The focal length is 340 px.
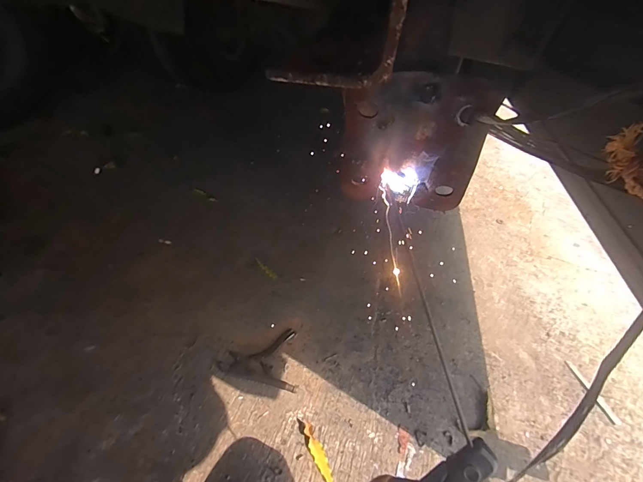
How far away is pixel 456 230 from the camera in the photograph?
57.17 inches

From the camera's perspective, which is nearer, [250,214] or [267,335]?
[267,335]

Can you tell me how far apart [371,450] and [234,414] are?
0.33 metres

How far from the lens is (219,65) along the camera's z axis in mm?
2264

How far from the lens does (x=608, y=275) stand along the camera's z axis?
1268mm

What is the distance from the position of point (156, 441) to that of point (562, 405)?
1.02 metres

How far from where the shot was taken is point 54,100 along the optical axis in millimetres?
1759

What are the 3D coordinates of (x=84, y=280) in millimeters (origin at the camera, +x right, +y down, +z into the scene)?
(-745, 123, 1072)

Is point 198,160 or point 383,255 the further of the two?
point 198,160

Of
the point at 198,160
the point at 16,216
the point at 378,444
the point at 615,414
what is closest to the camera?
the point at 378,444

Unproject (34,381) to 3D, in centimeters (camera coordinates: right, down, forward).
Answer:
(-69.5, 34.0, 82.8)

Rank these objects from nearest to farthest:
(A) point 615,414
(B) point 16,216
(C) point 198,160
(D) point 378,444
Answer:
(D) point 378,444, (A) point 615,414, (B) point 16,216, (C) point 198,160

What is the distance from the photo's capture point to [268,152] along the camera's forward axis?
182.2 cm

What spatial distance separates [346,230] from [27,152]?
5.025ft

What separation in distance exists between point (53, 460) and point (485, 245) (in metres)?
1.46

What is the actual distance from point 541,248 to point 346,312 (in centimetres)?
89.0

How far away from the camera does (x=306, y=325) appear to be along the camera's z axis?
1.04 metres

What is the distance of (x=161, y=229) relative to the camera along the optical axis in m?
1.30

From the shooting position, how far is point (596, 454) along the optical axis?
0.83 meters

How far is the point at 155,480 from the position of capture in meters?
0.70

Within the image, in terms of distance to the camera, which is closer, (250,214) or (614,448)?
(614,448)

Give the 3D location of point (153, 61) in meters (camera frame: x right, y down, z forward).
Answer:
(-1.020, -1.090, 2.068)

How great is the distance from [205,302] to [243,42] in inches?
71.01
